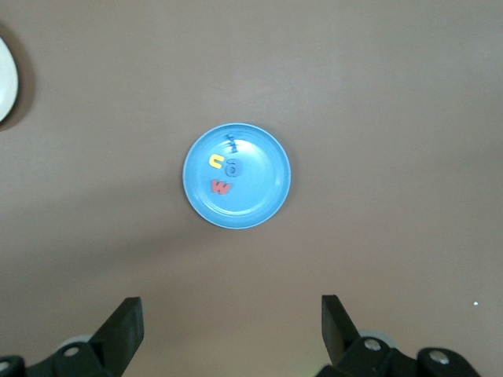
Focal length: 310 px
> What is the fingertip distance to the blue plate seen at <236, 168>?
1) 42.7 cm 2) 10.2 cm 3) 20.8 cm
1)
